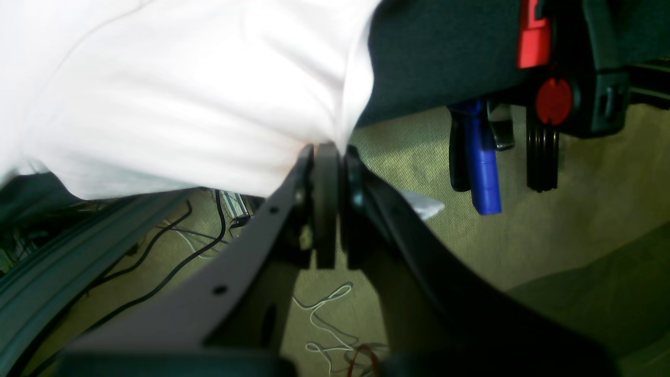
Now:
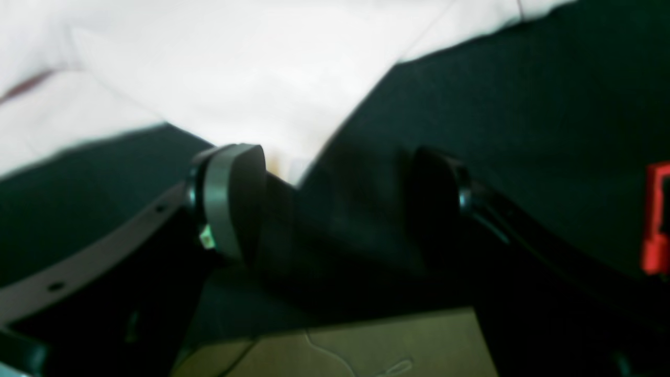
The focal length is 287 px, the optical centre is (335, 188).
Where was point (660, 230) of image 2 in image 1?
[534, 19]
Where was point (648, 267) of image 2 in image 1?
[524, 64]
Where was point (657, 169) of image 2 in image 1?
out of view
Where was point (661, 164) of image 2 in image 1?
out of view
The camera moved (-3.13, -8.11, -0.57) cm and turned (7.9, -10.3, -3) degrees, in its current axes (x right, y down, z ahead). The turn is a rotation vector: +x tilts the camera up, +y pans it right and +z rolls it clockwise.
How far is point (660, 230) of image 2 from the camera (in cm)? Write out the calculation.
Same point in image 1: (534, 19)
Lens distortion: too large to triangulate
Depth ≈ 13.9 cm
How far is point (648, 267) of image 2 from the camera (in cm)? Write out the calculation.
Same point in image 1: (524, 64)
Lens distortion: too large to triangulate
Depth ≈ 14.6 cm
